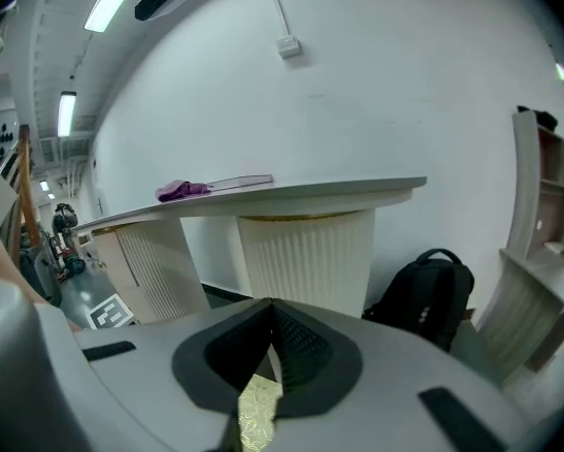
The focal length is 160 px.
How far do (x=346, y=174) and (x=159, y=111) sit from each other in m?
1.226

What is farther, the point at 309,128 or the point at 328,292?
the point at 309,128

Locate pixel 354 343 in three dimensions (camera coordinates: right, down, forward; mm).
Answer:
(33, 53, 58)

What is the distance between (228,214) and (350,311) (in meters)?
0.273

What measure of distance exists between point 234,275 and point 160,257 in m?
0.490

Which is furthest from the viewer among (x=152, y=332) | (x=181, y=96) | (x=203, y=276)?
(x=203, y=276)

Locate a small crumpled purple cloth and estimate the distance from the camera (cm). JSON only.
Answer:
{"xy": [183, 189], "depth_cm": 32.8}

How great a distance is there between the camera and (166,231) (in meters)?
0.516

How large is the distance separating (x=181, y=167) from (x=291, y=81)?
28.82 inches

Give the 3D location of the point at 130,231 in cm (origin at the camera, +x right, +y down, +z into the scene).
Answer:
(-49.9, 1.9, 38.5)

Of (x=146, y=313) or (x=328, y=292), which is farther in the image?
(x=146, y=313)

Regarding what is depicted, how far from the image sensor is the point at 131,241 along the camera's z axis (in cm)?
39.3

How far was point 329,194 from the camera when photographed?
0.371 feet

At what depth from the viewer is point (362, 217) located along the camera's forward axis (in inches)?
8.21

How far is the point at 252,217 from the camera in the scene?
0.220 m

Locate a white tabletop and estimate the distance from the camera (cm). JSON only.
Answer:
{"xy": [332, 193], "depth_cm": 11.3}

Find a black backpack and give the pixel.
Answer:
(425, 295)

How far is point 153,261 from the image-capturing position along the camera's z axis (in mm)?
461

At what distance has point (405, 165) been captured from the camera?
456 mm

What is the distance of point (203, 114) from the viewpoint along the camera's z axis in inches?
25.23
